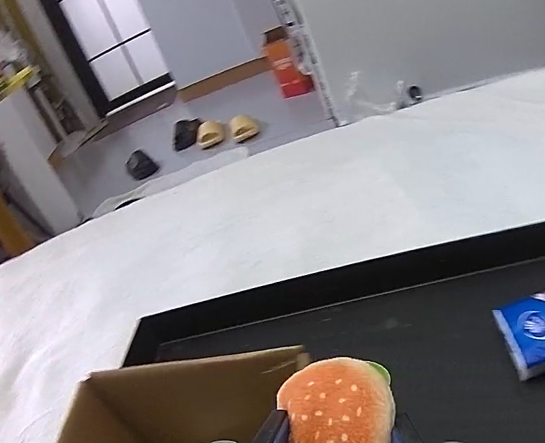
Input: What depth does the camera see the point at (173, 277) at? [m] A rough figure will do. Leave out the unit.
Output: 0.53
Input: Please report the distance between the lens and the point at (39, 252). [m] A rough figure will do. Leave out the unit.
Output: 0.74
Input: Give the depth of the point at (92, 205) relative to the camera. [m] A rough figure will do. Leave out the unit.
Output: 2.07
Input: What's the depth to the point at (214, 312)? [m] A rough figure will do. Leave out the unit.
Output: 0.41
